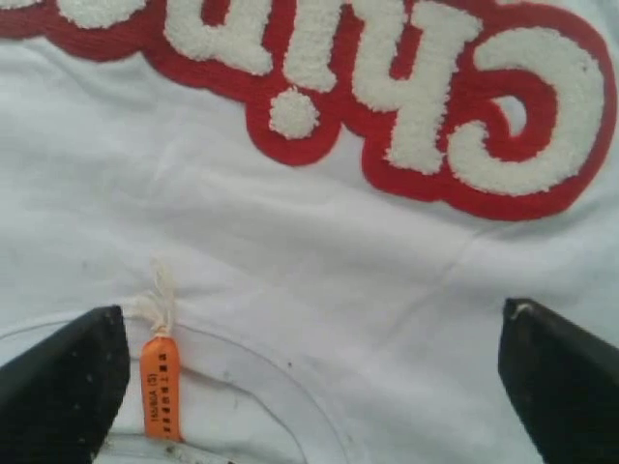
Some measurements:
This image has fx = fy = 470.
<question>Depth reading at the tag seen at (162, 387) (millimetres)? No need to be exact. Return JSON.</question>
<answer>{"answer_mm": 183}</answer>
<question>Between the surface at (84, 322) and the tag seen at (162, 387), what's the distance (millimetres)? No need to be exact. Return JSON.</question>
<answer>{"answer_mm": 90}</answer>
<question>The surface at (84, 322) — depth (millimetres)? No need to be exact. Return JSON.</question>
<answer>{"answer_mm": 105}</answer>
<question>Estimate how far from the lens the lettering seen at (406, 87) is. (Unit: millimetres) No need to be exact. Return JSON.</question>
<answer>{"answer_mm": 189}</answer>
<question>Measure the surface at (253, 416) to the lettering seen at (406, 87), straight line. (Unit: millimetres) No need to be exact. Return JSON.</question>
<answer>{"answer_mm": 148}</answer>
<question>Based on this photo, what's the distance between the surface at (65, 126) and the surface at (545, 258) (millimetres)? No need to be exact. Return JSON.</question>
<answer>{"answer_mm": 199}</answer>
